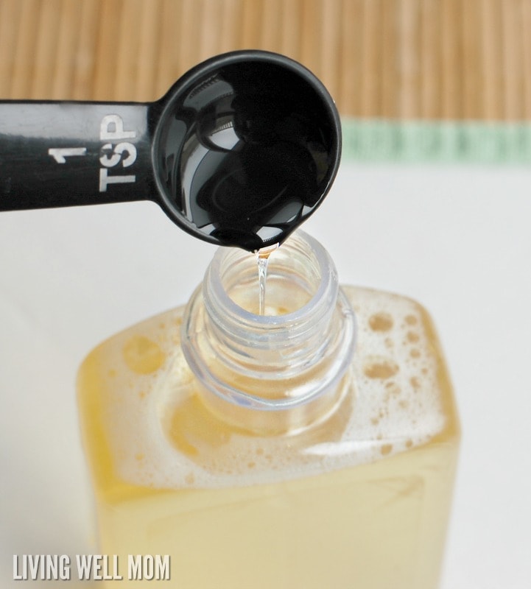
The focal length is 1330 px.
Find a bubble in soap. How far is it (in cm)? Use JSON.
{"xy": [143, 355], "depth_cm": 24.6}
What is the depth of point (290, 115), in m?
0.208
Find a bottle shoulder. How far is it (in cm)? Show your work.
Location: (222, 451)
Endpoints: (84, 422), (449, 386)
Size in pixels = √((449 - 84)² + (422 - 386)²) = 367 px
True size ≈ 6.6 cm
Depth = focal length × true size / size in pixels = 1330 × 6.6 / 367 = 23.9 cm
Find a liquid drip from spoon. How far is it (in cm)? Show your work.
Location: (263, 274)
Endpoints: (260, 314), (266, 247)
Size in pixels = √((266 - 260)² + (314 - 247)²) = 67 px
True size ≈ 1.1 cm
Depth = focal length × true size / size in pixels = 1330 × 1.1 / 67 = 21.8 cm
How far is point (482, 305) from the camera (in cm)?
31.6
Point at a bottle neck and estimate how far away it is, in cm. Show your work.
Location: (273, 341)
Endpoints: (261, 431), (286, 240)
Size in pixels = √((286 - 261)² + (431 - 240)²) = 193 px
True size ≈ 3.3 cm
Depth = focal length × true size / size in pixels = 1330 × 3.3 / 193 = 22.7 cm
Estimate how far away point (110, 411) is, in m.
0.242
